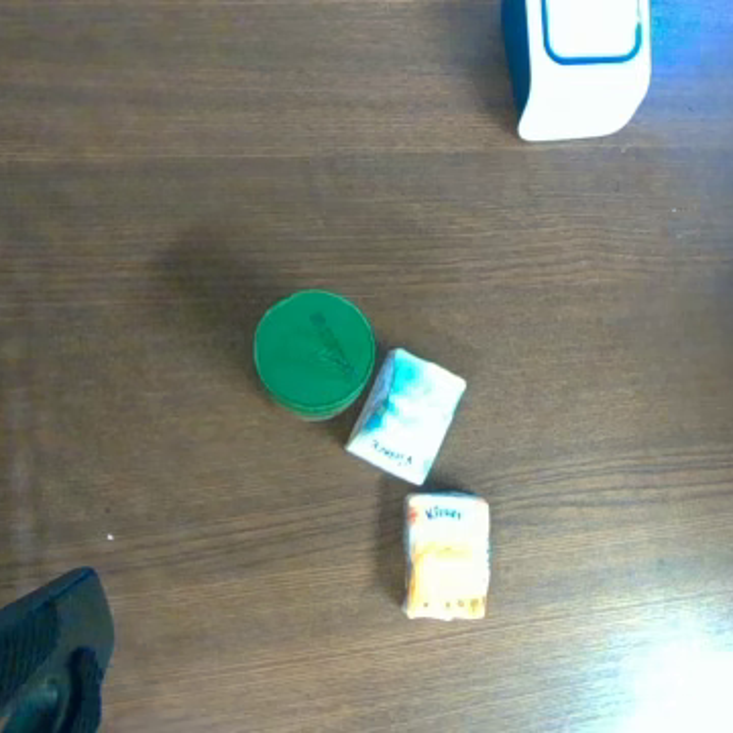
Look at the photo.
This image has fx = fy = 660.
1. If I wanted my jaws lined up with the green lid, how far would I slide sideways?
6.9 cm left
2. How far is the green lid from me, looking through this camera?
36.3 cm
